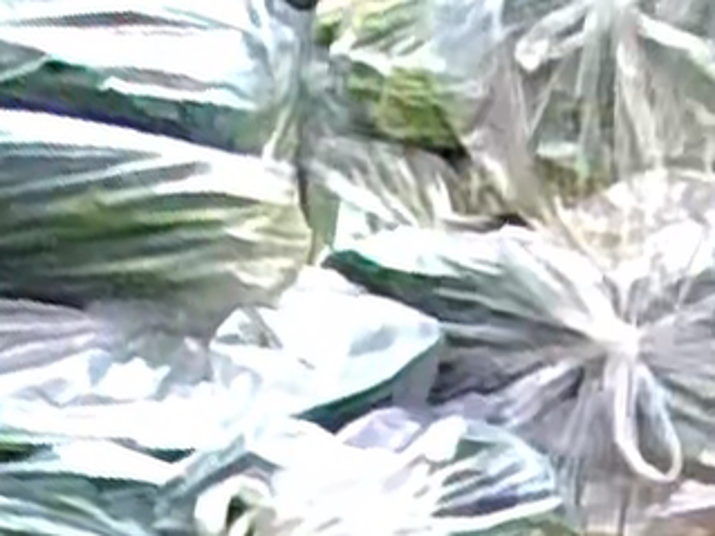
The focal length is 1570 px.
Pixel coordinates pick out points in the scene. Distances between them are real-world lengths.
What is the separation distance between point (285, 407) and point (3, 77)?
272 millimetres

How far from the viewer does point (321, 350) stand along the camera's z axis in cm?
89.1

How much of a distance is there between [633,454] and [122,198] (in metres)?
0.382

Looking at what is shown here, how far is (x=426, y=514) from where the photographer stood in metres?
0.866

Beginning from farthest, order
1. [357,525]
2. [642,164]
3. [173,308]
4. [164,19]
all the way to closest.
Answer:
[642,164], [164,19], [173,308], [357,525]

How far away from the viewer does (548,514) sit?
92.8 cm

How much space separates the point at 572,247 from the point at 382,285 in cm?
14.1

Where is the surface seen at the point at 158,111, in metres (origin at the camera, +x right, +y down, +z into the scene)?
(-0.123, -0.097, 0.968)

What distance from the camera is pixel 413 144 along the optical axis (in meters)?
1.234

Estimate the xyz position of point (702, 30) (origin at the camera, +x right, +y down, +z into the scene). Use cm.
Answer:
(24.6, -17.0, 114.8)

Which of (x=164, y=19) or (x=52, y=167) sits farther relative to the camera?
(x=164, y=19)

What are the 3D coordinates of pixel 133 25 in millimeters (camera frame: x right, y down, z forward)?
(-146, -158, 1015)

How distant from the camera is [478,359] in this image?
1085mm

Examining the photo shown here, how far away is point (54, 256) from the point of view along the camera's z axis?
890 millimetres

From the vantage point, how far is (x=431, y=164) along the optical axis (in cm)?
124.4

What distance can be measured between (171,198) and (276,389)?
0.147 metres

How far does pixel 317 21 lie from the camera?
1.309 metres

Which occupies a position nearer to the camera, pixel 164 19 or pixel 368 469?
pixel 368 469

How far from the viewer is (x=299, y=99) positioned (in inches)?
49.99

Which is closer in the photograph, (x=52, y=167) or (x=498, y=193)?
(x=52, y=167)

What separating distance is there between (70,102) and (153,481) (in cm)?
27.6

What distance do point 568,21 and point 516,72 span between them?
54 mm

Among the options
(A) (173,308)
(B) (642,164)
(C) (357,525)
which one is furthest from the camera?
(B) (642,164)
